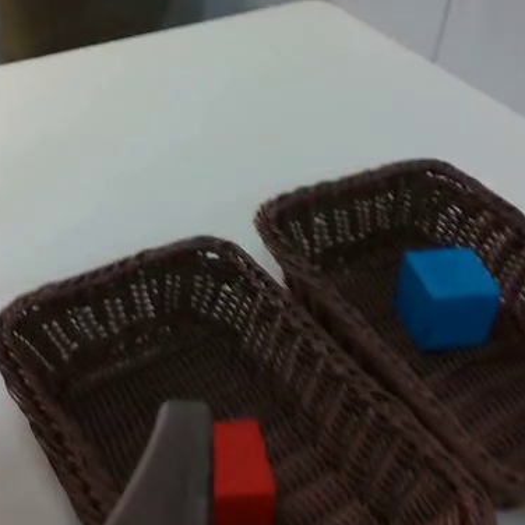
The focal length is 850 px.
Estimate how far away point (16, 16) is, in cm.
190.7
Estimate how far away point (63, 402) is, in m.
0.56
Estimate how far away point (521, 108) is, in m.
0.90
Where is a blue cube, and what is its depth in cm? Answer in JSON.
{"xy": [446, 302], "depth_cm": 57.2}
